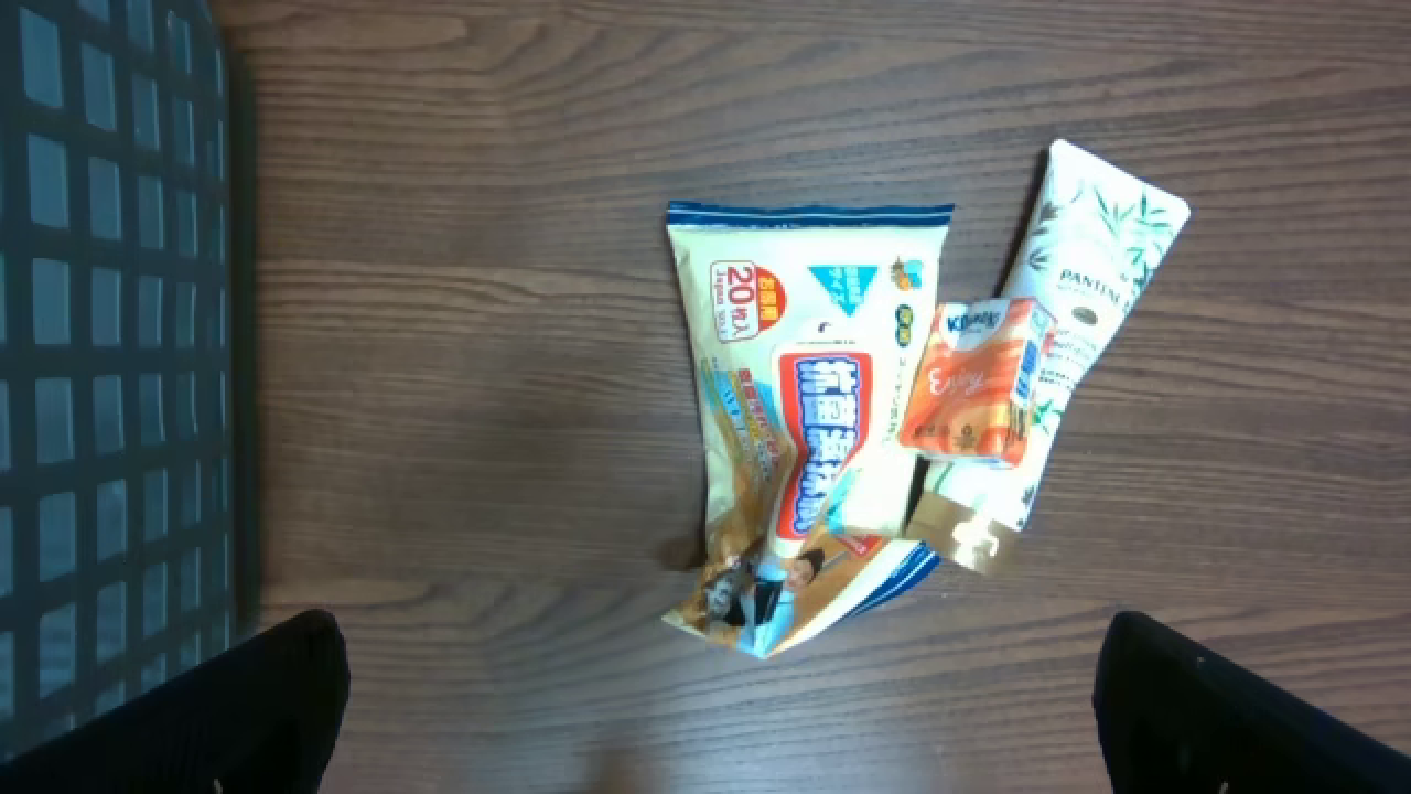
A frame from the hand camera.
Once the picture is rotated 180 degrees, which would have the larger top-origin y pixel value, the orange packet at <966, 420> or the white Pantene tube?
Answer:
the white Pantene tube
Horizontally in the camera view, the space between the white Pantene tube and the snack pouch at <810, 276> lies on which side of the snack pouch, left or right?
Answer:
right
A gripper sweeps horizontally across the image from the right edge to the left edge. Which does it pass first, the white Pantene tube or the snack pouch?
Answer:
the white Pantene tube
